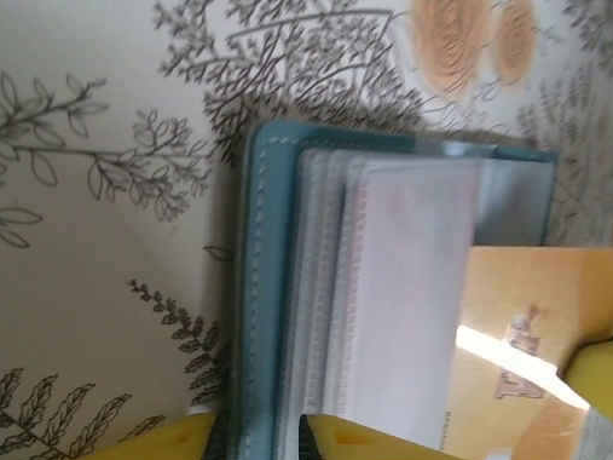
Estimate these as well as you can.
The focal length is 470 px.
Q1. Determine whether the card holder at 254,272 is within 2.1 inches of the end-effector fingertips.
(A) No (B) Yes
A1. B

